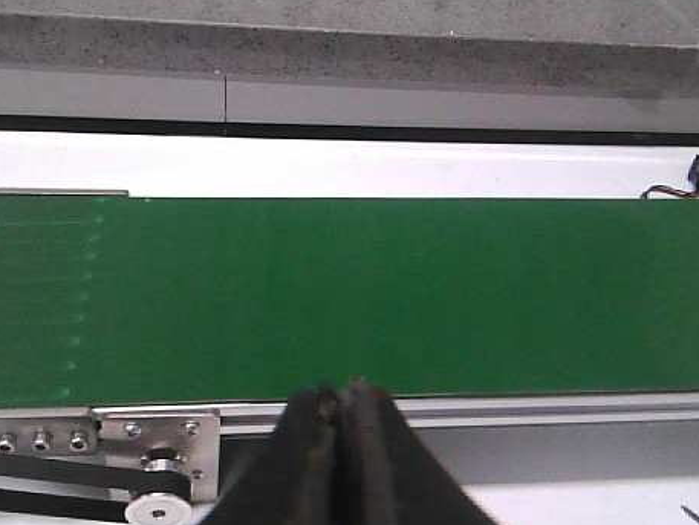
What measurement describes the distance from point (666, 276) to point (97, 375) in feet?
0.984

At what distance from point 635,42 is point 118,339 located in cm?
45.8

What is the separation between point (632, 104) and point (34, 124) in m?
0.489

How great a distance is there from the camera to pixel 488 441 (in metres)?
0.409

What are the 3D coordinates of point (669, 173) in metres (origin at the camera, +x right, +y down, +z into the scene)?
(0.265, -0.074, 0.632)

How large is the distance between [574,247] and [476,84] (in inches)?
8.55

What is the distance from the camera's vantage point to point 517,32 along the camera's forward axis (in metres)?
0.580

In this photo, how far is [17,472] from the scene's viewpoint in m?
0.299

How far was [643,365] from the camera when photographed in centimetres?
36.5

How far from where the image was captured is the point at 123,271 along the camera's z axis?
1.240 ft

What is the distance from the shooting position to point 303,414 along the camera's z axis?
104 millimetres

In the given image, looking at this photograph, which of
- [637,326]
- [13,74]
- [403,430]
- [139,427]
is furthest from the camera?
[13,74]

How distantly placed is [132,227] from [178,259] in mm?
37

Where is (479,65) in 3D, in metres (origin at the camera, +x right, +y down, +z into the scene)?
(0.101, -0.153, 0.585)

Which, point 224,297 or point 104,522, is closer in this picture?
point 104,522

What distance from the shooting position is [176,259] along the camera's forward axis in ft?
1.275

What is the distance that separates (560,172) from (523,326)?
27.6cm

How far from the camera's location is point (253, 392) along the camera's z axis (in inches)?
12.96

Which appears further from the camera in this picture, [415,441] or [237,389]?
[237,389]

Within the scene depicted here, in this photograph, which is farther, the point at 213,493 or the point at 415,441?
the point at 213,493

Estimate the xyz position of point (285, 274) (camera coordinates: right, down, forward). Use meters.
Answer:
(-0.033, 0.006, 0.388)

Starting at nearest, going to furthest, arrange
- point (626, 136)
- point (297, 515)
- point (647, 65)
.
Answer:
point (297, 515) → point (647, 65) → point (626, 136)

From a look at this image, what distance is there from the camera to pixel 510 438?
41.1cm
